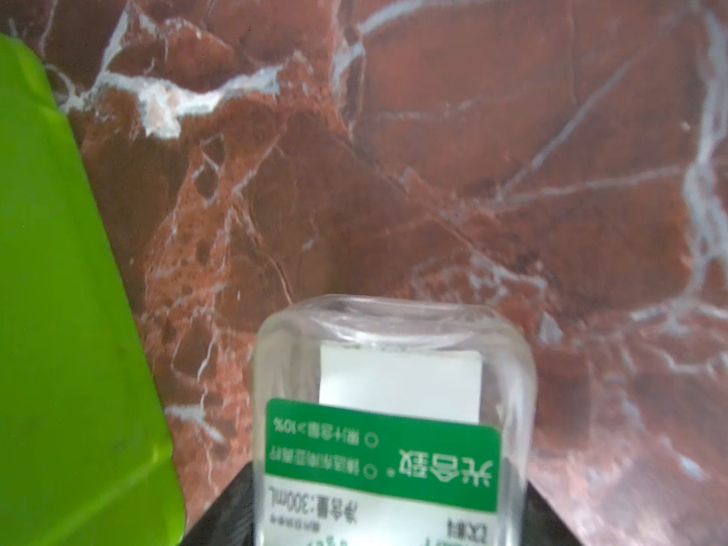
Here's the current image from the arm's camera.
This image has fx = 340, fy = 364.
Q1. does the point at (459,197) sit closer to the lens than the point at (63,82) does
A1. Yes

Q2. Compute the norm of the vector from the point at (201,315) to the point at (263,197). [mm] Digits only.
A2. 52

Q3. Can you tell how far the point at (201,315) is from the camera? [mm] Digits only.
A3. 139

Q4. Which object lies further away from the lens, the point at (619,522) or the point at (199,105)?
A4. point at (199,105)

